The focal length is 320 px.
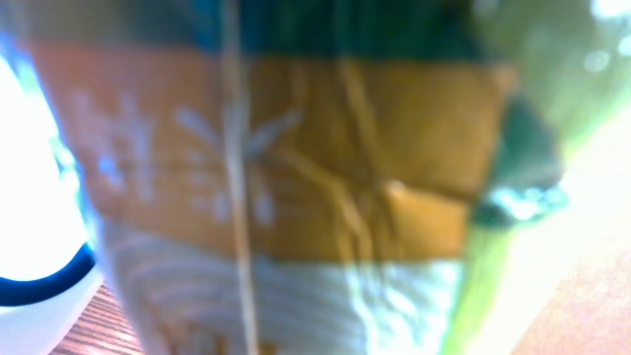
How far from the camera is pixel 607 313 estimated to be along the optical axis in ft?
1.042

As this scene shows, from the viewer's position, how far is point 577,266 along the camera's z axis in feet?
0.874

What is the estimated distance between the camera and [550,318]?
328 millimetres

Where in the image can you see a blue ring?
[45, 289]

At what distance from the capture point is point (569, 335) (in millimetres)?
351

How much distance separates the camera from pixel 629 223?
9.04 inches

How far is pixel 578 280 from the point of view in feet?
0.921
